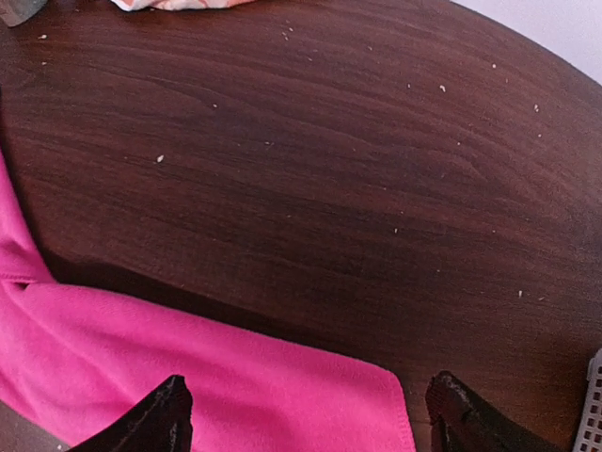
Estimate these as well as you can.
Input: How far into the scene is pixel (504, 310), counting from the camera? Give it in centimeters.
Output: About 18.4 centimeters.
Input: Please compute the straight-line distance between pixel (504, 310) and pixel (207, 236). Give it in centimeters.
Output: Just about 20.1 centimeters.
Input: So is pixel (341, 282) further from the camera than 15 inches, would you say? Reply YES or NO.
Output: NO
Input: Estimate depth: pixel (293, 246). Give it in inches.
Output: Maybe 7.3 inches.
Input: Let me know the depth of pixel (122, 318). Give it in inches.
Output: That's 5.7 inches.
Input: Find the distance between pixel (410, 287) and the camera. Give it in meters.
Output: It's roughly 0.184 meters from the lens.
